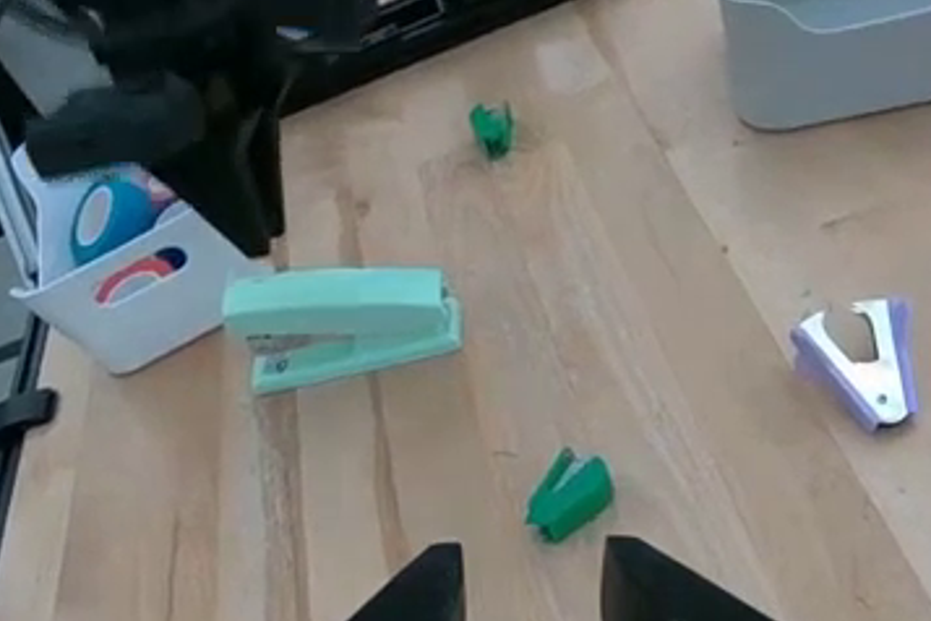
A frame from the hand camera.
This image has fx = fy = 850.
Question: Would the hand remain short of the pale grey bin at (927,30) following a 800 millimeters forward move along its axis?
A. Yes
B. No
Answer: B. No

Question: What is the projected distance from the fingertips to the small green staple remover at (572,491) along the approach direction?
A. 222 millimeters
B. 406 millimeters
Answer: A. 222 millimeters

Question: Report fingertip-to-mint-green stapler range.
A. 332 millimeters
B. 163 millimeters
Answer: A. 332 millimeters

Question: Please give the horizontal and the vertical move that line up the jaws with the pale grey bin.
A. left 218 millimeters; up 93 millimeters
B. left 218 millimeters; down 93 millimeters
C. right 218 millimeters; up 93 millimeters
D. right 218 millimeters; down 93 millimeters
Answer: C. right 218 millimeters; up 93 millimeters

Question: left shift needed to align gripper with the white tray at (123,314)?
A. Yes
B. No
Answer: A. Yes

Question: Relative to my fingertips, how far to the side is the purple staple remover at (859,374)?
A. right 155 millimeters
B. left 155 millimeters
Answer: A. right 155 millimeters

Question: How far left/right must the TCP travel to sit in line with the small green staple remover at (572,491)?
A. left 40 millimeters
B. right 40 millimeters
Answer: B. right 40 millimeters

Question: Depth to the purple staple remover at (859,374), please.
A. 744 millimeters
B. 339 millimeters
C. 502 millimeters
D. 228 millimeters
Answer: B. 339 millimeters

